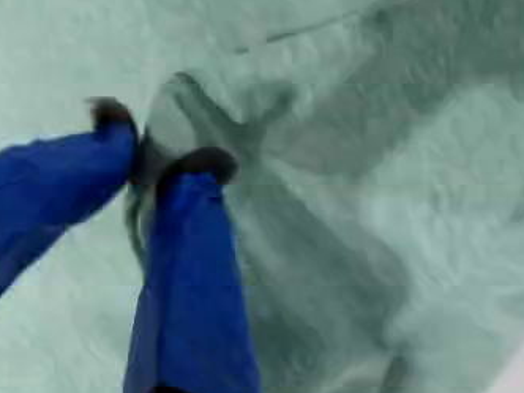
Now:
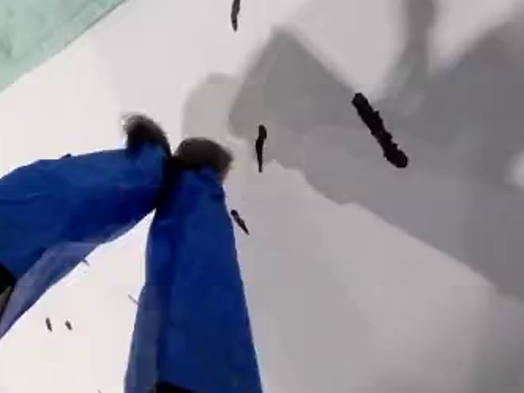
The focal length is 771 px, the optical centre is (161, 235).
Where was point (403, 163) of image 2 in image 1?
out of view
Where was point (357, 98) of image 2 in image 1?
out of view
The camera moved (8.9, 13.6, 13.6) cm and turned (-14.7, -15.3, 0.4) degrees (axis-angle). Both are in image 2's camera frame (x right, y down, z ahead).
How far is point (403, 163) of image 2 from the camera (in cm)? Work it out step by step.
Match in image 1: out of view, so can't triangulate
Depth ≈ 13.8 cm
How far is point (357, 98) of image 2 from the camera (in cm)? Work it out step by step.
Match in image 1: out of view, so can't triangulate
Depth ≈ 14.2 cm
